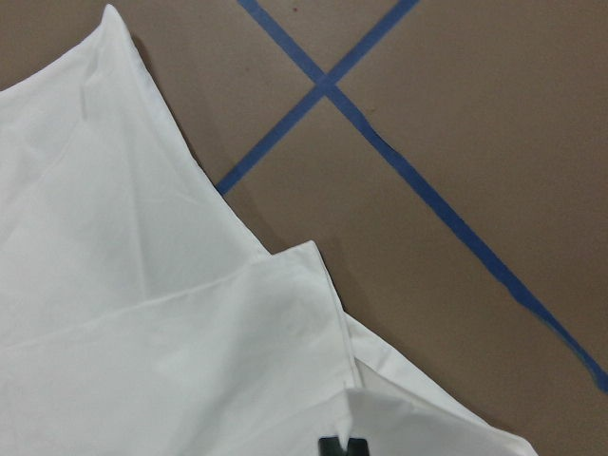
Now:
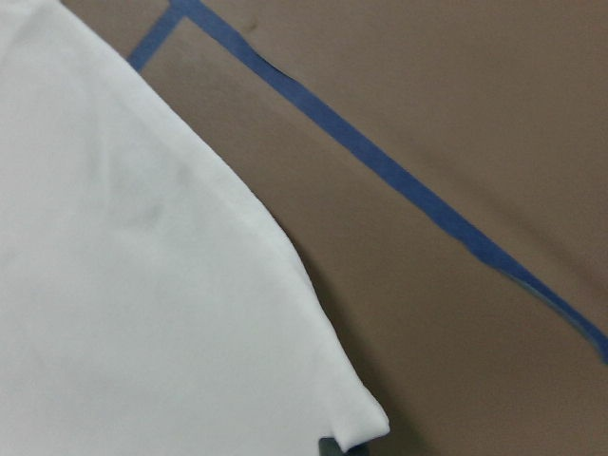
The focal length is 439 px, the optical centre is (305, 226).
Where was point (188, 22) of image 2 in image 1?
[327, 100]
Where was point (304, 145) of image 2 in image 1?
[399, 200]
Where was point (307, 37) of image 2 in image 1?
[411, 123]
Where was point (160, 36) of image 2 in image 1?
[305, 107]
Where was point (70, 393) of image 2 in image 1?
[214, 347]
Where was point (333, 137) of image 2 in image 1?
[421, 197]
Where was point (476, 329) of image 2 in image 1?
[506, 347]
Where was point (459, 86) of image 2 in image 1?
[518, 174]
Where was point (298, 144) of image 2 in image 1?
[395, 199]
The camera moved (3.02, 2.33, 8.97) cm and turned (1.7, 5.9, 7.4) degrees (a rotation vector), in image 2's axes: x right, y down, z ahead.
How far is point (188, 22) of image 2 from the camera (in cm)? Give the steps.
Match in image 1: (327, 100)
Lens distortion: small
With the camera's turn undone = (327, 100) rotated by (-1.7, -5.9, -7.4) degrees = (266, 115)
Parallax in y = 115 − 22 = 93 px
Pixels from centre = 115 − 226 = -111 px
Depth = (focal length × move down − pixels from centre × move ahead) / parallax = (439 × 2.33 − (-111) × 8.97) / 93 = (1022.87 − (-995.67)) / 93 = 2018.54 / 93 = 21.7 cm
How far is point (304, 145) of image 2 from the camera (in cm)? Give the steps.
Match in image 1: (399, 200)
Lens distortion: small
With the camera's turn undone = (399, 200) rotated by (-1.7, -5.9, -7.4) degrees = (349, 205)
Parallax in y = 205 − 145 = 60 px
Pixels from centre = 205 − 226 = -21 px
Depth = (focal length × move down − pixels from centre × move ahead) / parallax = (439 × 2.33 − (-21) × 8.97) / 60 = (1022.87 − (-188.37)) / 60 = 1211.24 / 60 = 20.2 cm
